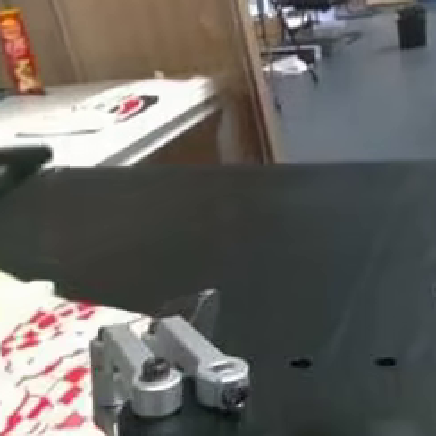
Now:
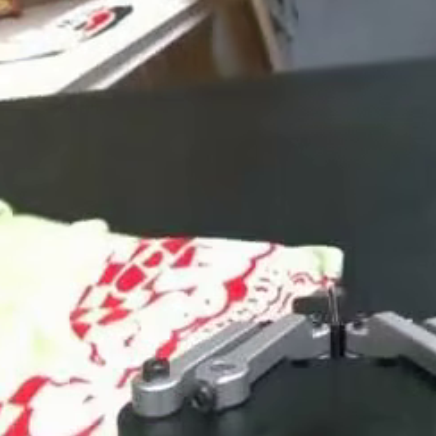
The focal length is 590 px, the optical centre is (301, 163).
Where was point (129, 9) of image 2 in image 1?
[155, 99]
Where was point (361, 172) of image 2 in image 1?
[369, 238]
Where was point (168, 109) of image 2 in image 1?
[210, 185]
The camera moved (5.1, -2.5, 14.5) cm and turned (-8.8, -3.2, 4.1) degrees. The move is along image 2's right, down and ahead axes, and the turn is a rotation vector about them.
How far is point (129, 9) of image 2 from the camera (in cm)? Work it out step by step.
Match in image 1: (155, 99)
Lens distortion: small
Corrected for the turn = (155, 99) rotated by (8.8, 3.2, -4.1) degrees = (179, 16)
Parallax in x = 179 − 129 = 50 px
Pixels from centre = 179 − 301 = -122 px
Depth = (focal length × move right − pixels from centre × move ahead) / parallax = (590 × 5.1 − (-122) × 14.5) / 50 = (3009 − (-1769)) / 50 = 4778 / 50 = 95.6 cm
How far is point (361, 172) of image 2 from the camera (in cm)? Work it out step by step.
Match in image 1: (369, 238)
Lens distortion: small
Corrected for the turn = (369, 238) rotated by (8.8, 3.2, -4.1) degrees = (404, 141)
Parallax in x = 404 − 361 = 43 px
Pixels from centre = 404 − 301 = 103 px
Depth = (focal length × move right − pixels from centre × move ahead) / parallax = (590 × 5.1 − 103 × 14.5) / 43 = (3009 − 1493.5) / 43 = 1515.5 / 43 = 35.2 cm
